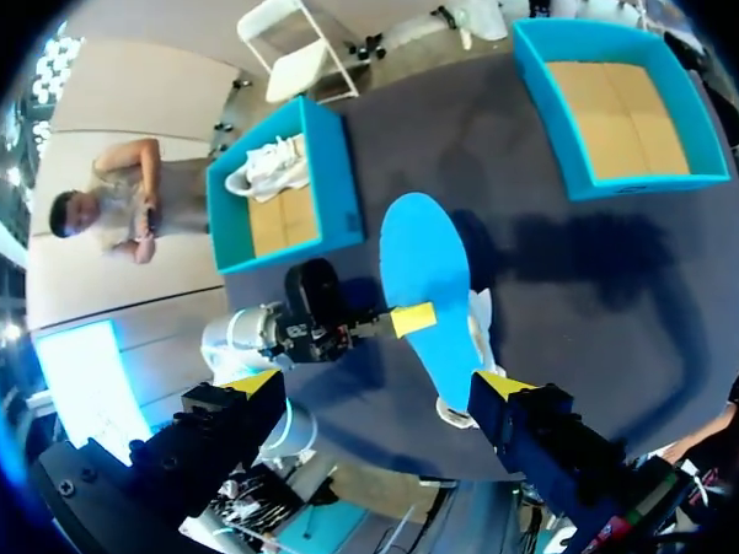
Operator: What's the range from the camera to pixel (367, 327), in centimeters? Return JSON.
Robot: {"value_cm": 25.4}
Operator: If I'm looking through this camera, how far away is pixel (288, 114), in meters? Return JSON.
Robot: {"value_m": 0.440}
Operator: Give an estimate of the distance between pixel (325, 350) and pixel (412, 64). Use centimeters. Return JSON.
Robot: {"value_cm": 158.6}
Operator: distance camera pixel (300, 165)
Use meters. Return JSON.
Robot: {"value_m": 0.508}
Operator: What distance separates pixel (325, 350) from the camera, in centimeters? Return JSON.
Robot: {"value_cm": 23.2}
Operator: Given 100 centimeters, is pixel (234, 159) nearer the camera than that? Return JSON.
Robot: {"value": true}
